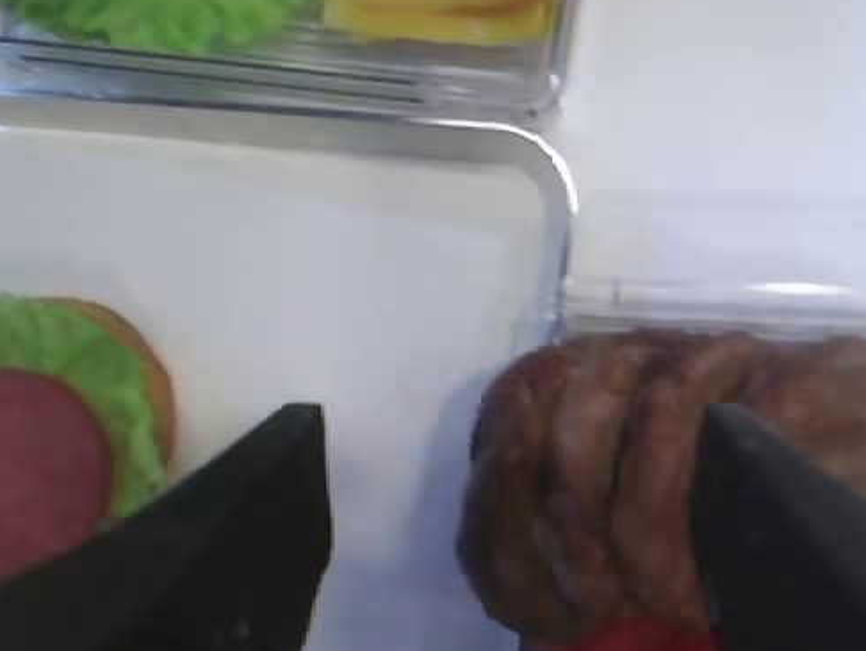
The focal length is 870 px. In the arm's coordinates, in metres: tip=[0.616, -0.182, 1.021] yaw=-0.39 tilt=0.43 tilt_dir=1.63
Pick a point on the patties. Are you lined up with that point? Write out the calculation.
Patties: pixel (653, 461)
Going straight down, the gripper lands at: (591, 386)
Gap right in the image ≈ 0.017 m
Gap up in the image ≈ -0.019 m
Image right, in the arm's axes = (cos(yaw), sin(yaw)) = (cos(-0.39), sin(-0.39)) = (0.925, -0.380)
Image up, in the arm's axes = (-sin(yaw), cos(yaw)) = (0.380, 0.925)
Move = gap right × image right + gap up × image up = 0.017 × (0.925, -0.380) + (-0.019) × (0.380, 0.925) = (0.009, -0.024) m
Target = tip + move = (0.616, -0.182) + (0.009, -0.024) = (0.625, -0.206) m
Distance to move = √(0.009² + (-0.024)²) = 0.026 m
Lined up (within 0.02 m)? 0.026 ≥ 0.02, so no
